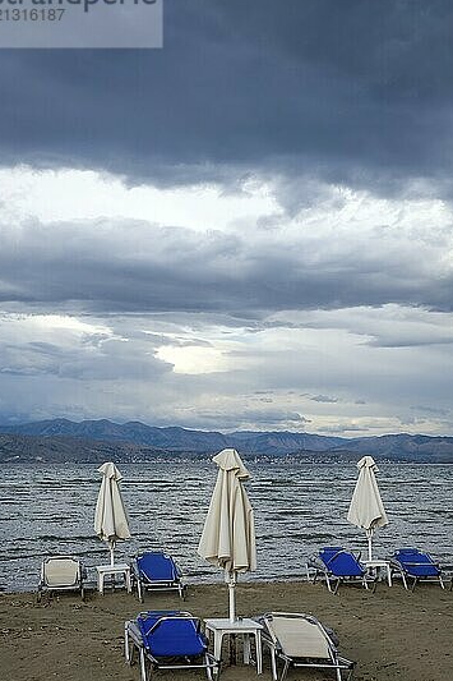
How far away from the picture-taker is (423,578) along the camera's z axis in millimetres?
17051

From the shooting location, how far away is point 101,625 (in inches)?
519

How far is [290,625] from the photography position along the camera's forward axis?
10.5 meters

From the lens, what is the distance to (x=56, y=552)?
1062 inches

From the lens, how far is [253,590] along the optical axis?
16.6 metres

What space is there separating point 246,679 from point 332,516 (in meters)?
33.1

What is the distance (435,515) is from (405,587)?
29.3m

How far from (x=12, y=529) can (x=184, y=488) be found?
4371cm

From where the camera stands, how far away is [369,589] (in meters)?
16.8

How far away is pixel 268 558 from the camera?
2473 cm

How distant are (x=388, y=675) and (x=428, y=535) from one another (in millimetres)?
23650

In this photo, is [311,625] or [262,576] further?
[262,576]

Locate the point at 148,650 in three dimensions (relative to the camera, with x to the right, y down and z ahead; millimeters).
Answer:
(-900, 3589, 9707)

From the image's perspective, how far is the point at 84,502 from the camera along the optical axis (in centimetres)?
5453

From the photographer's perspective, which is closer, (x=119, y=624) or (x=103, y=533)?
(x=119, y=624)

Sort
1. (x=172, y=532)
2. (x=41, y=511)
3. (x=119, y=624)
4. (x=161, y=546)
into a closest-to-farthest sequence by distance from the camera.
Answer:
(x=119, y=624) < (x=161, y=546) < (x=172, y=532) < (x=41, y=511)

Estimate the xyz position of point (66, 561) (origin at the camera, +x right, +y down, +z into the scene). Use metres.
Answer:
(-3.11, 4.31, 16.37)

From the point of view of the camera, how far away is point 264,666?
1046cm

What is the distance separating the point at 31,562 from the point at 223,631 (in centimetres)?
1528

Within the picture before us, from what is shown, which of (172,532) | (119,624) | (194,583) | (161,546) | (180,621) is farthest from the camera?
(172,532)

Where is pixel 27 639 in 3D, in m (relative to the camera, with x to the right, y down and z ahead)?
(-2.88, 4.32, 12.15)

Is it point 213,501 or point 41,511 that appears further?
point 41,511

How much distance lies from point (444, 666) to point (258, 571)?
1153 centimetres
